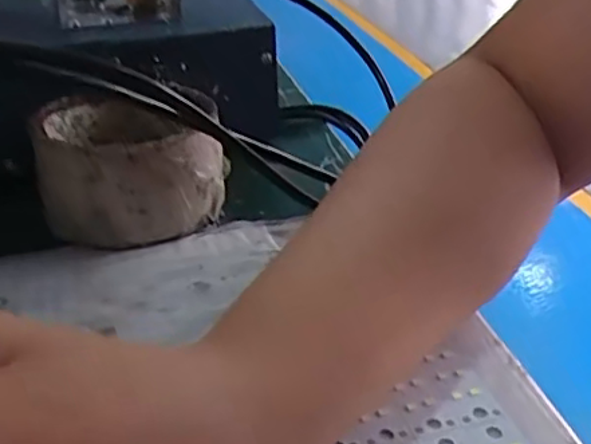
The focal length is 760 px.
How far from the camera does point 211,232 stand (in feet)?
1.126

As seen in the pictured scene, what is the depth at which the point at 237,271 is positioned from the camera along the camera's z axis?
31.5 centimetres

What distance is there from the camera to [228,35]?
0.387 meters

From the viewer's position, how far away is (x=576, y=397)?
1323 mm

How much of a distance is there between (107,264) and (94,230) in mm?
20

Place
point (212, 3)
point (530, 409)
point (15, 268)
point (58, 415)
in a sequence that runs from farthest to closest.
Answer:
point (212, 3) > point (15, 268) > point (530, 409) > point (58, 415)

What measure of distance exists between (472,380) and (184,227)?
0.484 feet

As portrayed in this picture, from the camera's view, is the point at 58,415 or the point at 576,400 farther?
the point at 576,400

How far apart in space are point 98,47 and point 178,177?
0.309 feet

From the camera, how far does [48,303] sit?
298mm

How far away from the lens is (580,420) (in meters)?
1.299

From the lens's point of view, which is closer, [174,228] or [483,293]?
[483,293]

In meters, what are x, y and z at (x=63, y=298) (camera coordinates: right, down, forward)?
(-0.091, 0.030, 0.299)

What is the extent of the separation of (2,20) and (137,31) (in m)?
0.091

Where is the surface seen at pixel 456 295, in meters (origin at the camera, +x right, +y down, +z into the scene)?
(0.055, 0.025, 0.260)

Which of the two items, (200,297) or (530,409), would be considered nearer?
(530,409)

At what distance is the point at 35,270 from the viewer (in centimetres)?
31.4

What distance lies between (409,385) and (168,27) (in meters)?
0.227

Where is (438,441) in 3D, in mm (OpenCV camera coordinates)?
(44, 67, 231)

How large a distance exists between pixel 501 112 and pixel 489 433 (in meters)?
0.129

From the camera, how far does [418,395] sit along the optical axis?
9.77 inches

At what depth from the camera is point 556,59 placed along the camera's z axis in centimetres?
31.1

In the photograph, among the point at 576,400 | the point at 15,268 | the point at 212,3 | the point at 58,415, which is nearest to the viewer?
the point at 58,415
